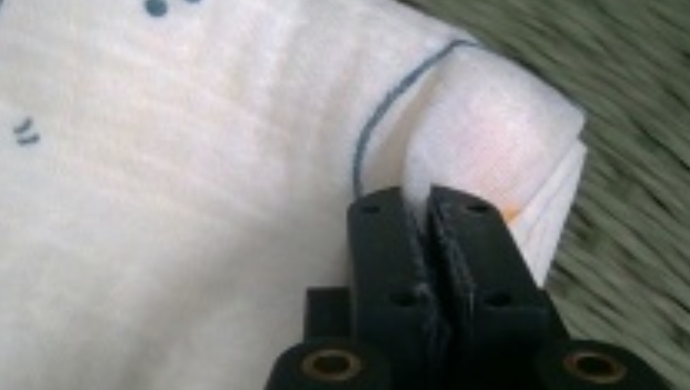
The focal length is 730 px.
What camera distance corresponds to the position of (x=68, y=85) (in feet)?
0.342

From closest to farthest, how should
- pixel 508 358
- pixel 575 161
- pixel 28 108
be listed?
1. pixel 508 358
2. pixel 28 108
3. pixel 575 161

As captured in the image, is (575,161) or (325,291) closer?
(325,291)

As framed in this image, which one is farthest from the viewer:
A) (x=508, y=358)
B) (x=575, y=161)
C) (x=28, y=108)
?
(x=575, y=161)

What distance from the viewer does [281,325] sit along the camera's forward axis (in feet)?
0.366

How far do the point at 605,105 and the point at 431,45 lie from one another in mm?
46

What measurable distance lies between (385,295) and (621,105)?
0.082 meters

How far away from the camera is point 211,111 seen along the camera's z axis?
110 millimetres

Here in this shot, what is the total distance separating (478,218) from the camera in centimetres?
9.7

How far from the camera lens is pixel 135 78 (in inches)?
4.18

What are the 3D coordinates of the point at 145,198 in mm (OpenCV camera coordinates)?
(-30, 1, 109)

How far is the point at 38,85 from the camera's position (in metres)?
0.104

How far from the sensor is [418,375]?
0.264 ft

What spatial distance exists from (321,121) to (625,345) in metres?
0.078

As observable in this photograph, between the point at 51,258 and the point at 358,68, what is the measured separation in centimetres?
5.3

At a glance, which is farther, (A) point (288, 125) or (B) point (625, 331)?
(B) point (625, 331)

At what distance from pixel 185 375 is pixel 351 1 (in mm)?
62

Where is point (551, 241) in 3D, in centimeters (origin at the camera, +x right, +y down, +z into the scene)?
(3.8, 0.9, 13.4)

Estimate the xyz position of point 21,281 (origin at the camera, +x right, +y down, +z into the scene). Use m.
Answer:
(-0.047, 0.013, 0.105)

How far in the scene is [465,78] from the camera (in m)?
0.113

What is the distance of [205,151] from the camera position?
0.362 feet

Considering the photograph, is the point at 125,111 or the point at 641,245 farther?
the point at 641,245

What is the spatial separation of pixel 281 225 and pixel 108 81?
0.033 m
